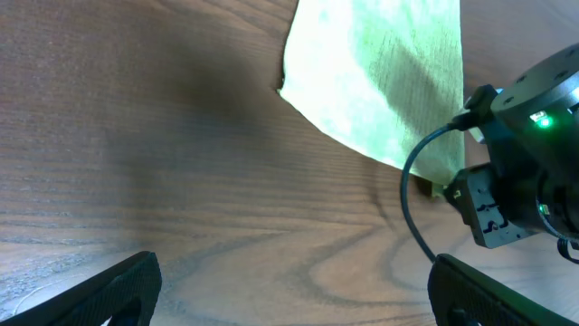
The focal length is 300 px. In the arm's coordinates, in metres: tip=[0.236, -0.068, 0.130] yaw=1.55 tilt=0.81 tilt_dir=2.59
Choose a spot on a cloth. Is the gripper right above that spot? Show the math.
Cloth: pixel (373, 58)
Where the gripper would land: (200, 245)
Offset right in the image: about 0.172 m
Offset up in the image: about 0.202 m
Image right, in the arm's axes = (cos(yaw), sin(yaw)) = (cos(1.55), sin(1.55)) = (0.021, 1.000)
Image up, in the arm's axes = (-sin(yaw), cos(yaw)) = (-1.000, 0.021)
Move = offset right * image right + offset up * image up = 0.172 * (0.021, 1.000) + 0.202 * (-1.000, 0.021) = (-0.198, 0.176) m
Target = tip + move = (0.236, -0.068) + (-0.198, 0.176) = (0.038, 0.108) m
Distance to move = sqrt((-0.198)^2 + 0.176^2) = 0.265 m
Lined up (within 0.02 m)? 0.265 >= 0.02, so no
